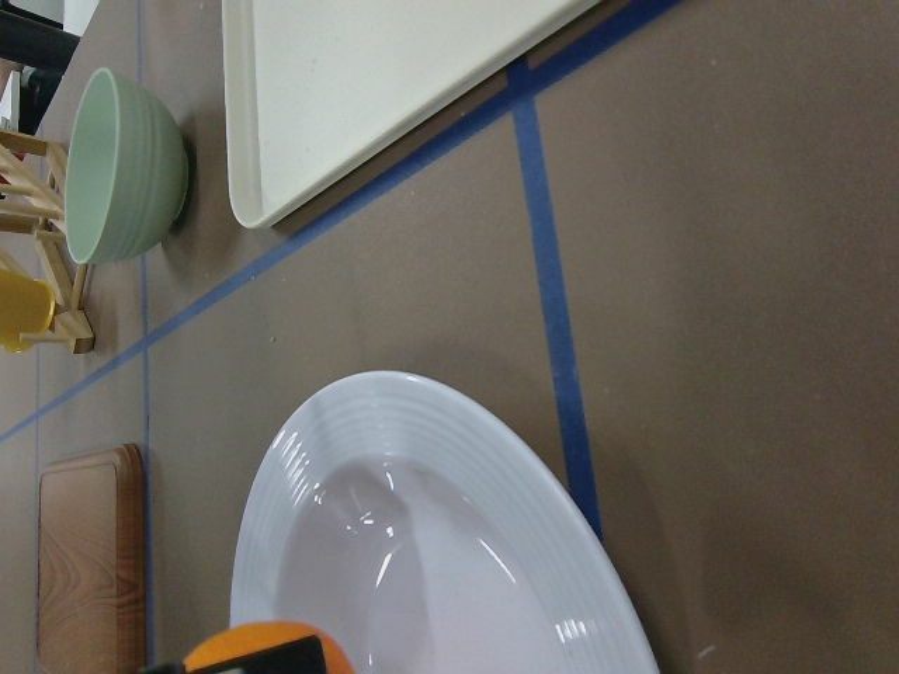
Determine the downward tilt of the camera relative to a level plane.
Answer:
Approximately 42°
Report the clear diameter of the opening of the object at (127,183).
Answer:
Approximately 128 mm
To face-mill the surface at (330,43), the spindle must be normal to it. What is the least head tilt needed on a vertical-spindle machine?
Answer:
Approximately 1°
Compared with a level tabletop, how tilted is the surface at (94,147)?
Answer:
Approximately 59°
